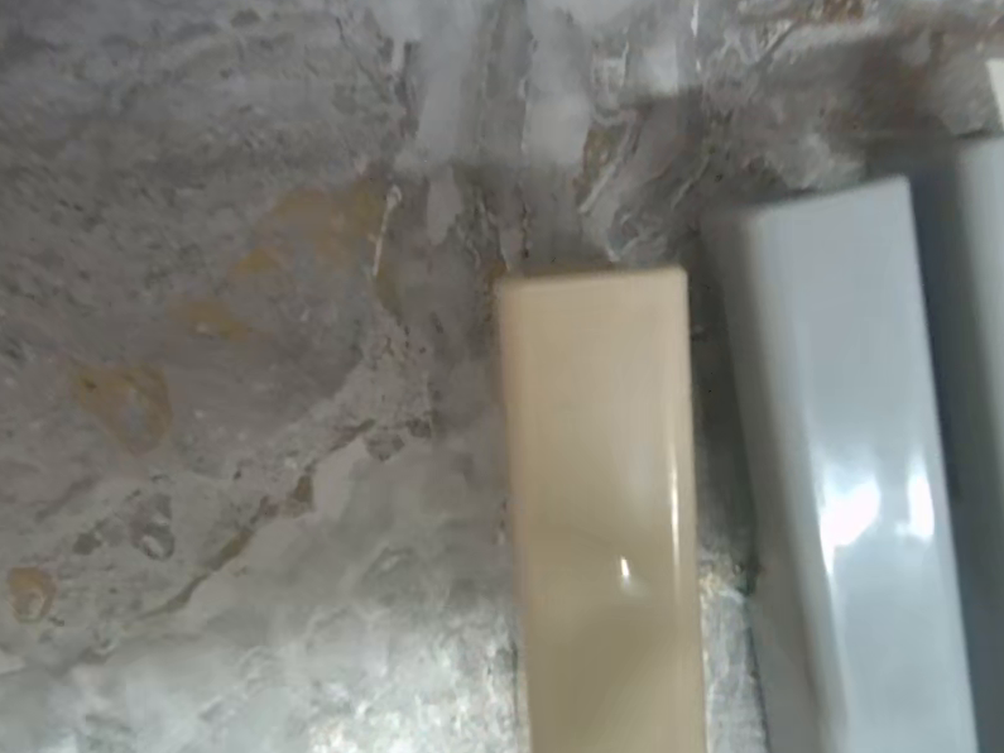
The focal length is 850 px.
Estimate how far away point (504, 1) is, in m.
0.14
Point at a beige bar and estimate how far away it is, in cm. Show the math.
Pixel: (599, 409)
Edge pixels: (526, 677), (701, 668)
Apparent size = sqrt((701 - 526)^2 + (677 - 668)^2) = 175 px
True size ≈ 2.5 cm
Distance = focal length * true size / apparent size = 850 * 2.5 / 175 = 12.1 cm
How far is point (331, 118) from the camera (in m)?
0.14
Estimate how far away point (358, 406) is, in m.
0.14
